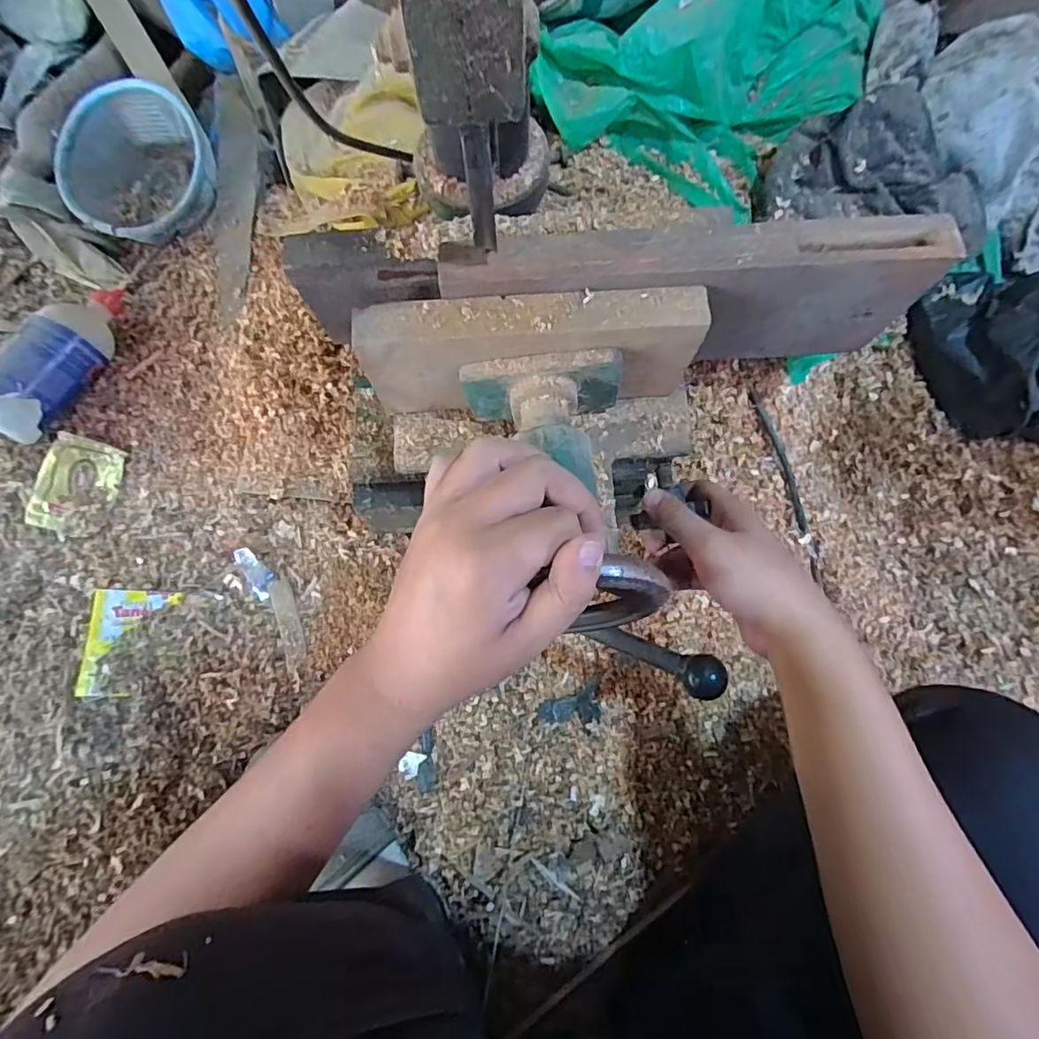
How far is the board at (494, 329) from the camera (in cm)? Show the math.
Edge pixels: (351, 347), (711, 324)
Physical size ≈ 24.0 cm
Size in pixels = √((711 − 351)² + (347 − 324)²) = 361 px
Focal length ≈ 540 px
Distance from the camera = focal length × physical size ÷ size in pixels = 540 × 24.0 ÷ 361 = 35.9 cm
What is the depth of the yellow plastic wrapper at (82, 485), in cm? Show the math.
Edge pixels: (99, 442), (60, 538)
Physical size ≈ 10.8 cm
Size in pixels = √((99 − 60)² + (538 − 442)²) = 104 px
Distance from the camera = focal length × physical size ÷ size in pixels = 540 × 10.8 ÷ 104 = 56.1 cm
